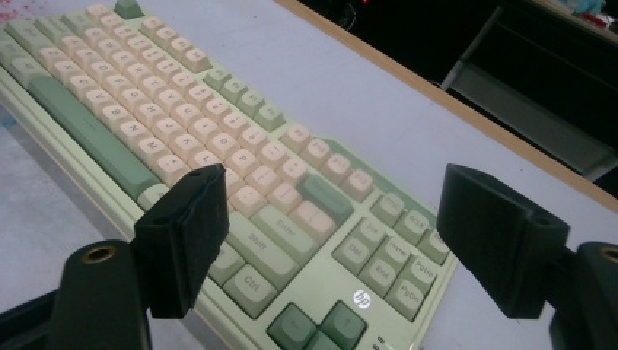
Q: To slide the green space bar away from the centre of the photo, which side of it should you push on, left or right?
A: right
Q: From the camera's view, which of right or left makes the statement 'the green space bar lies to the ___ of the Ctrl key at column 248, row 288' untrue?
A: right
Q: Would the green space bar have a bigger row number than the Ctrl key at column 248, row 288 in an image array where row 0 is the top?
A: no
